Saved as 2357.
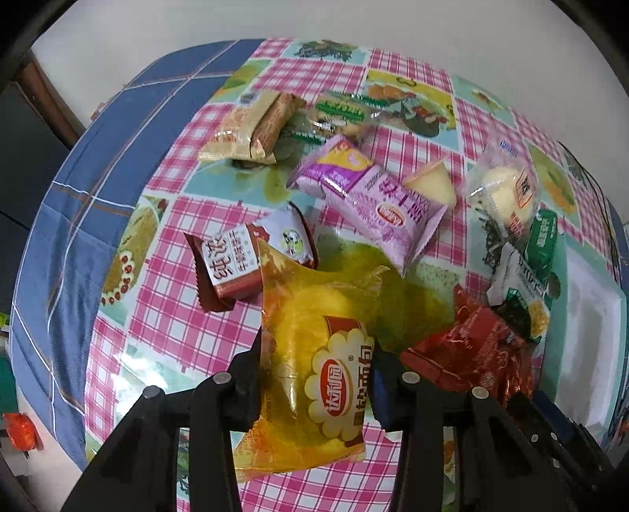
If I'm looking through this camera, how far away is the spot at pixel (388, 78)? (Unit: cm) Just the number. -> 22.1
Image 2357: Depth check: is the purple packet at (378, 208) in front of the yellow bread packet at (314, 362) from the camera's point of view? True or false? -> false
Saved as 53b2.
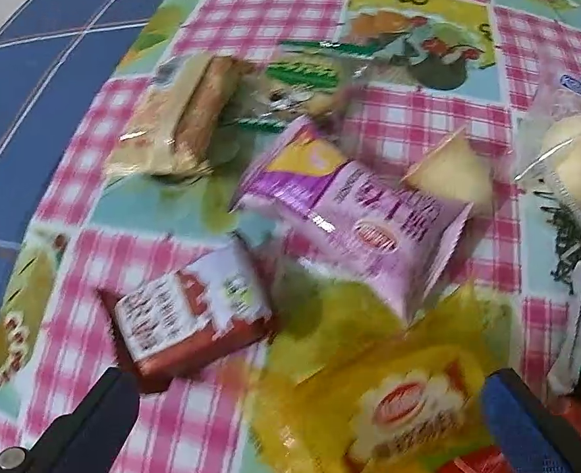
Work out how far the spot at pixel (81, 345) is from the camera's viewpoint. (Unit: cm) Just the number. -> 18.8
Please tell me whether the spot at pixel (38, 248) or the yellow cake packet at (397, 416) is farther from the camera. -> spot at pixel (38, 248)
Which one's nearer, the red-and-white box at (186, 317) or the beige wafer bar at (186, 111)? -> red-and-white box
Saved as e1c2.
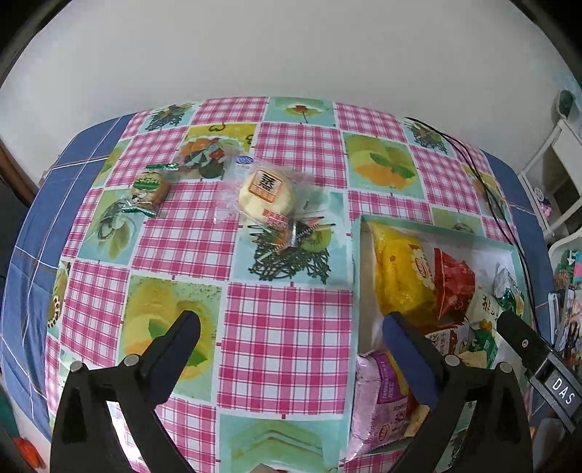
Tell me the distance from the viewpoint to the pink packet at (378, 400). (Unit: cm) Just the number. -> 12.1
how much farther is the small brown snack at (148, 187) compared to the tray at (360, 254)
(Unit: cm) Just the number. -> 3.5
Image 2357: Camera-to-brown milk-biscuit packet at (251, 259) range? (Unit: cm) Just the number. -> 13.8
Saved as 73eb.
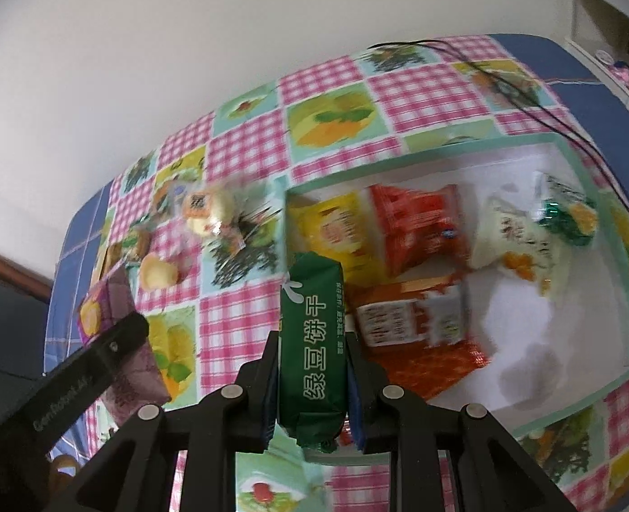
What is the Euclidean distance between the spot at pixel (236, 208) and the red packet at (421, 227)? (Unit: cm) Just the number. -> 19.7
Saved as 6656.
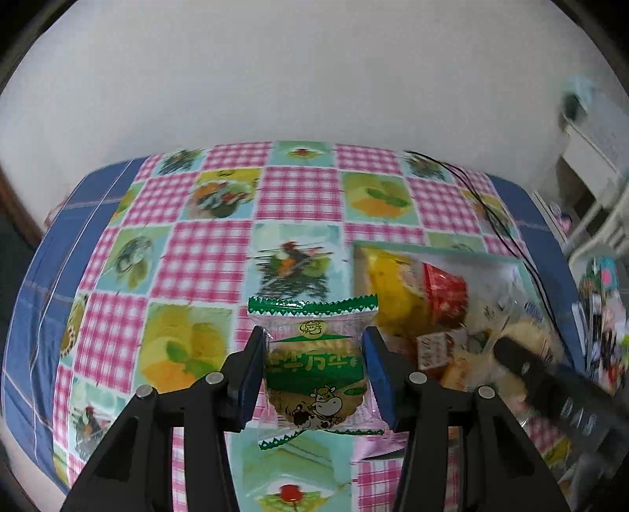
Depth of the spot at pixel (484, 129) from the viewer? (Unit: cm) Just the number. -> 37.6
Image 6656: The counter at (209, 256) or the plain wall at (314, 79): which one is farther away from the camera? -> plain wall
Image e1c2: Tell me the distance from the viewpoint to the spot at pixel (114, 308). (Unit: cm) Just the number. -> 18.8
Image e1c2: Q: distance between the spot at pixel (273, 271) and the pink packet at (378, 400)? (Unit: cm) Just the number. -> 15.0
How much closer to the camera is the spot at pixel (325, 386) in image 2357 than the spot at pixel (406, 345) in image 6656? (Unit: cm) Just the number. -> 12.4
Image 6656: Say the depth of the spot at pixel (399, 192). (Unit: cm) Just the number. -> 36.4
